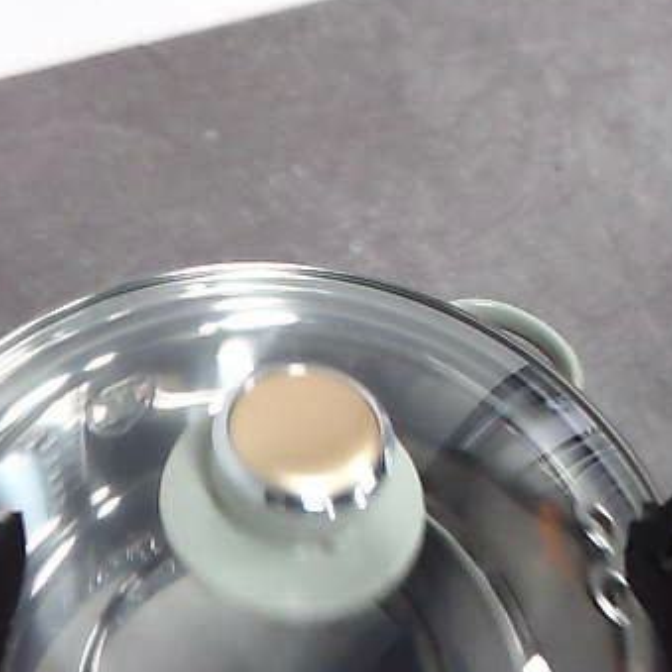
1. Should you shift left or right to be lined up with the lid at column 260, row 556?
Left.
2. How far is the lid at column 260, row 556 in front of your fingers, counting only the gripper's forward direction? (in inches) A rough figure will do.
3 in.
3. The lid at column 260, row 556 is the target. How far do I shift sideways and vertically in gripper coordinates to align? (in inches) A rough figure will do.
Left by 1 in and down by 2 in.
